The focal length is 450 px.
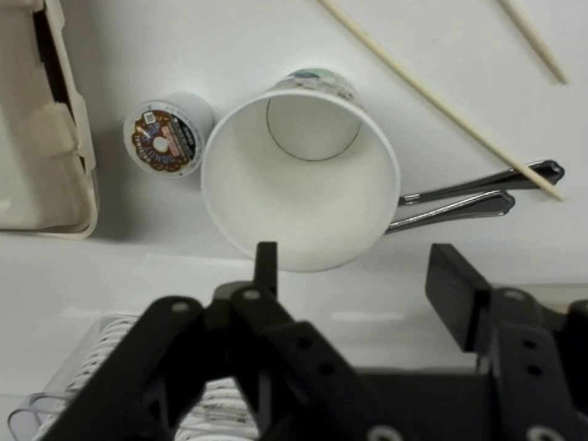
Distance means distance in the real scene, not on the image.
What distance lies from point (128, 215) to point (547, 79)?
0.303m

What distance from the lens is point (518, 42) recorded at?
26.5cm

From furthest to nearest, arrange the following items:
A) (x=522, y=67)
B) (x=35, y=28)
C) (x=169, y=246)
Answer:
(x=169, y=246)
(x=522, y=67)
(x=35, y=28)

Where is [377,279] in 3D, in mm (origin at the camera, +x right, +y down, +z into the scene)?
(66, 47, 359)

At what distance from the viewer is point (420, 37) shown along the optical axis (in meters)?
0.268

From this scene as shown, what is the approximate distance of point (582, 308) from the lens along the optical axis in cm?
11.9

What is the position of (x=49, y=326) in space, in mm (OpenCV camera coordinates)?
(-242, 105, 433)

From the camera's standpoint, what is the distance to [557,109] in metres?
0.281

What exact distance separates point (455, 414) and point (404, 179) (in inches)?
9.53

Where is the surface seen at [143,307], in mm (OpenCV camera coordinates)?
(-138, 80, 405)

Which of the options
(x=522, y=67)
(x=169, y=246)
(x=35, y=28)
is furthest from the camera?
(x=169, y=246)

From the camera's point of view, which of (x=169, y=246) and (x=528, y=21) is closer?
(x=528, y=21)

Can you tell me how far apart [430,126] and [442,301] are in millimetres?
168

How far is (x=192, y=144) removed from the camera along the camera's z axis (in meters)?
0.264

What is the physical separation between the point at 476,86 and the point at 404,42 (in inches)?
2.04

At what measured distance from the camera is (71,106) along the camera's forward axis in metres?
0.269

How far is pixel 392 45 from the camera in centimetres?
27.1

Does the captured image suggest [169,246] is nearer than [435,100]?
No

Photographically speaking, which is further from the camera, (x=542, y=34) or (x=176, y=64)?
(x=176, y=64)

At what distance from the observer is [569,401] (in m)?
0.079

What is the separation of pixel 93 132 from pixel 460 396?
308mm

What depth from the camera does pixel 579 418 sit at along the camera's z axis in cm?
7.6

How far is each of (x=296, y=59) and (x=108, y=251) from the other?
22.5cm
